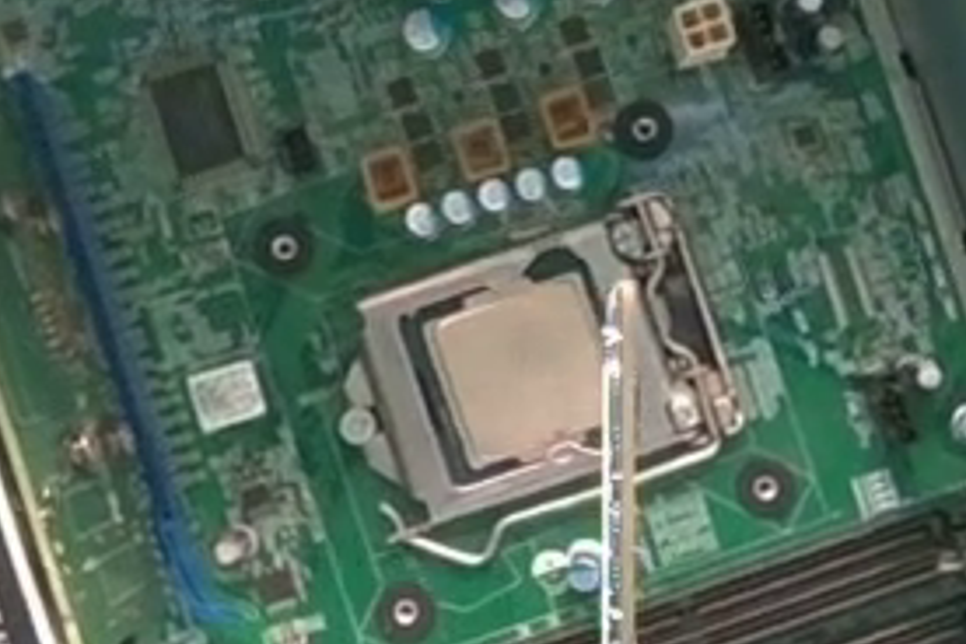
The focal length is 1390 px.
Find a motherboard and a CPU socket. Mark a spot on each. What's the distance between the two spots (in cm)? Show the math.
Motherboard: pixel (131, 246), depth ≈ 27.2 cm
CPU socket: pixel (481, 351), depth ≈ 26.8 cm
Difference across the image ≈ 7.2 cm
Depth difference = 27.2 − 26.8 = 0.4 cm
Total distance = √(difference across the image² + depth difference²) = √(7.2² + 0.4²) = 7.2 cm
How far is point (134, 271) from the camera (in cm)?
27.2
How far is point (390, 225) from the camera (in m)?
0.273
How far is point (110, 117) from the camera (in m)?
0.273
